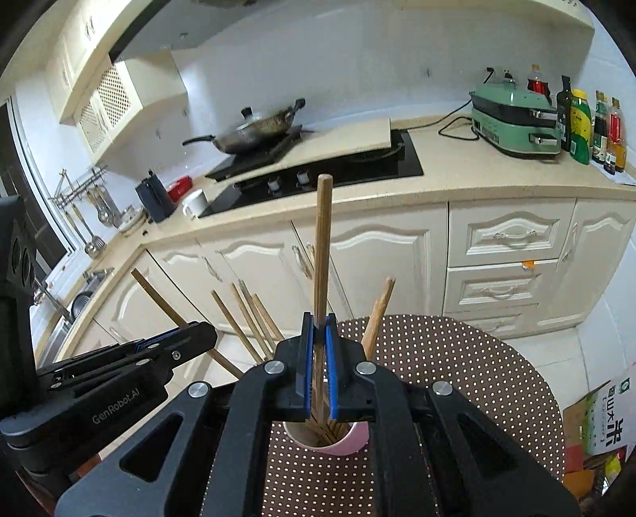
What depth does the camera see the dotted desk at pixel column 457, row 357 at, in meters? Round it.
0.29

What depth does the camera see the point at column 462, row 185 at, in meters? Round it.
0.45

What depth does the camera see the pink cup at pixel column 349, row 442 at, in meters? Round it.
0.19

